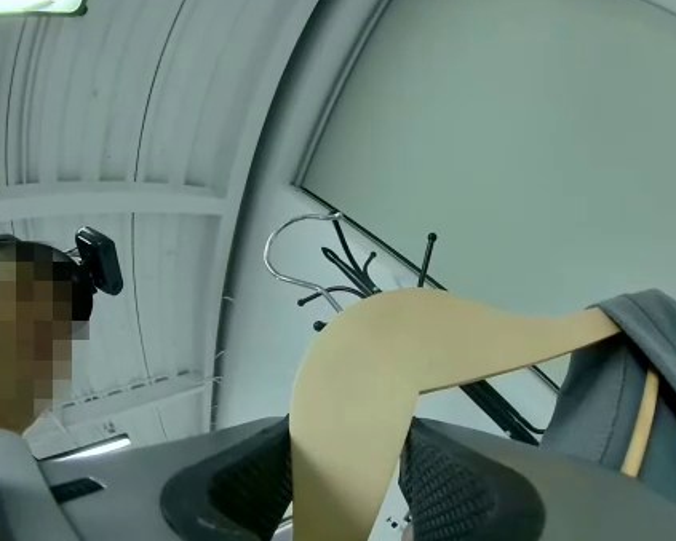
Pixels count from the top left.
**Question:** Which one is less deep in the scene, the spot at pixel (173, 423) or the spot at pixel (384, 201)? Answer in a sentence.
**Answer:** The spot at pixel (384, 201) is in front.

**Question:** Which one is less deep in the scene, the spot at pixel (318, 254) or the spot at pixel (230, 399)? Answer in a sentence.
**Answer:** The spot at pixel (318, 254) is in front.

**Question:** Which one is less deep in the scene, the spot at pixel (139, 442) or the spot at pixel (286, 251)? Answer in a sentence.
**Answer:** The spot at pixel (286, 251) is in front.

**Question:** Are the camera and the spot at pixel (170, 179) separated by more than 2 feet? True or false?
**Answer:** True

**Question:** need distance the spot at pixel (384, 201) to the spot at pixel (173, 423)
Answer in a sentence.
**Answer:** My estimate is 10 feet.

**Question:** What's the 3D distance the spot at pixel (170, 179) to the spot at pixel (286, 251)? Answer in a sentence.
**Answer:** It comes to 3 feet.

